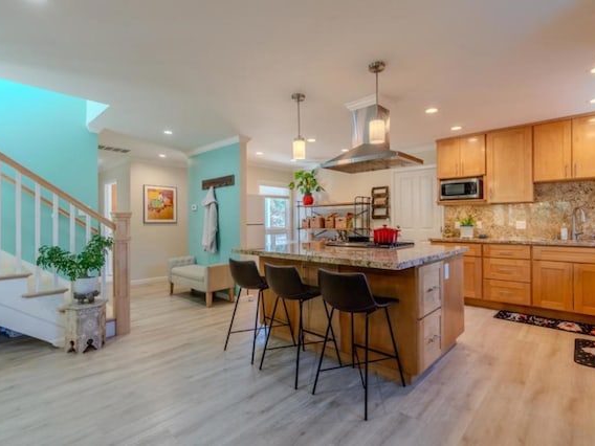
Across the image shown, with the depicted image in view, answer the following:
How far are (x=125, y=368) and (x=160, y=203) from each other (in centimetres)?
434

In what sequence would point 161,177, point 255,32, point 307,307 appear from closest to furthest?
point 255,32, point 307,307, point 161,177

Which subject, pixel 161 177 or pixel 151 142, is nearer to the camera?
pixel 151 142

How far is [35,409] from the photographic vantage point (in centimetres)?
206

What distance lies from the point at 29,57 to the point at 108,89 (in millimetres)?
650

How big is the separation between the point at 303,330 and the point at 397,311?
946 millimetres

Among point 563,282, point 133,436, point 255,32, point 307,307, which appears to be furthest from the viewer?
point 563,282

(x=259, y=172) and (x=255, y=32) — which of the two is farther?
(x=259, y=172)

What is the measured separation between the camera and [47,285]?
3.34 meters

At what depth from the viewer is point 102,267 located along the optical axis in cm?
323

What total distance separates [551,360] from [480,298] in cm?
163

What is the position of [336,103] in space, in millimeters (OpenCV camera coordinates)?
(425, -1290, 3397)

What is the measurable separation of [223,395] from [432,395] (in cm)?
142

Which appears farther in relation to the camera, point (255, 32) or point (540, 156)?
point (540, 156)

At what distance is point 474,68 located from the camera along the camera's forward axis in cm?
260

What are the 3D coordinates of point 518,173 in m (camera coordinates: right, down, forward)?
(2.92, -0.66, 4.10)

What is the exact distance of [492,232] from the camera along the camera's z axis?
15.1 ft

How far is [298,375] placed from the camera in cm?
235

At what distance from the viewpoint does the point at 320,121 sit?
4.06 m

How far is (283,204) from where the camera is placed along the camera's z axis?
7.21m

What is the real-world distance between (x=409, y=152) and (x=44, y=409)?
555 centimetres

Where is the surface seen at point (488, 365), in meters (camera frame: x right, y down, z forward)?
(1.56, 1.16, 2.53)

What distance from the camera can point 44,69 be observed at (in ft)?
8.95
